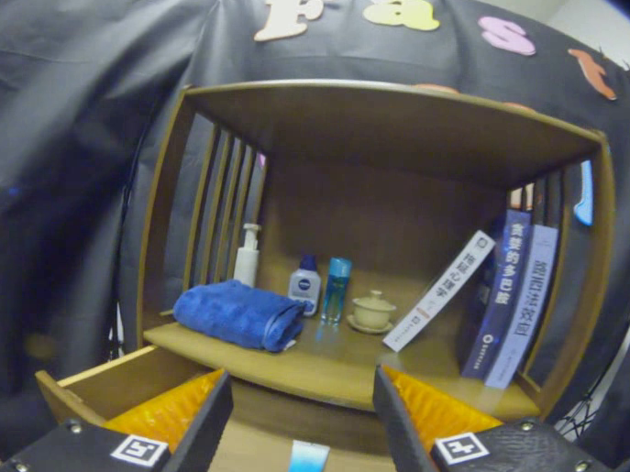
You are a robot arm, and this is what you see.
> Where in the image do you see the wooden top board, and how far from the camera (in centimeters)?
(393,125), 38.2 cm
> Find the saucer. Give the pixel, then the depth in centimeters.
(373,328), 50.3 cm
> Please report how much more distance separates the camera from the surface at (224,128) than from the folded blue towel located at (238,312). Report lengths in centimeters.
About 9.8 cm further away.
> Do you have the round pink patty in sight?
no
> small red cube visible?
no
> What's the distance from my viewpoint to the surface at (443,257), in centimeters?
It's 58.2 cm away.
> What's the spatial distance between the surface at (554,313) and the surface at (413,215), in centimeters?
Around 46.1 cm.
